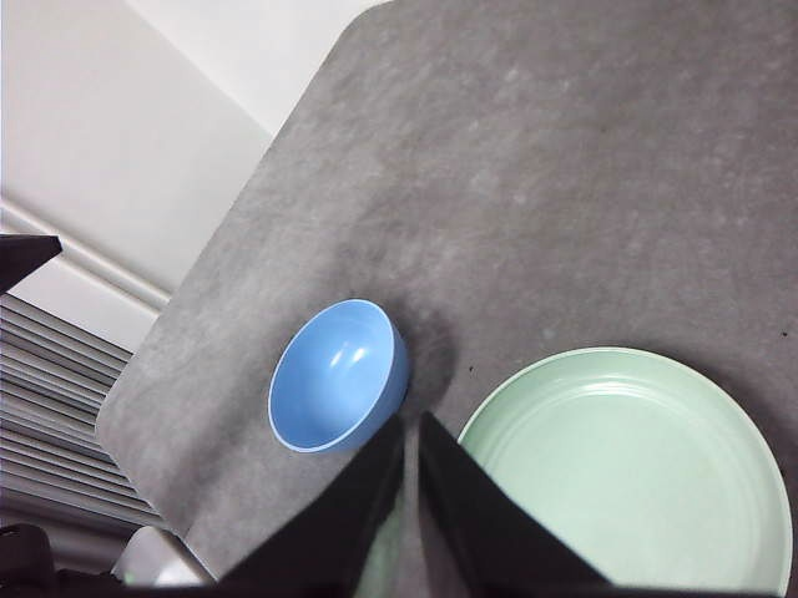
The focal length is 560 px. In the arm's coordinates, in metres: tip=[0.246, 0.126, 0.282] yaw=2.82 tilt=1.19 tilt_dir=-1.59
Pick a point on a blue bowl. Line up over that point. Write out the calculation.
Blue bowl: pixel (334, 375)
Spot straight below the gripper: below the picture
Offset right in the picture ~ -0.248 m
Offset up in the picture ~ 0.227 m
Picture right, in the arm's axes = (cos(yaw), sin(yaw)) = (cos(2.82), sin(2.82)) = (-0.949, 0.316)
Picture up, in the arm's axes = (-sin(yaw), cos(yaw)) = (-0.316, -0.949)
Move = offset right * picture right + offset up * picture up = -0.248 * (-0.949, 0.316) + 0.227 * (-0.316, -0.949) = (0.164, -0.294) m
New position = tip + move = (0.246, 0.126) + (0.164, -0.294) = (0.410, -0.168) m
Distance to move = sqrt(0.164**2 + (-0.294)**2) = 0.337 m
Lined up to begin with (within 0.02 m)? 0.337 >= 0.02, so no
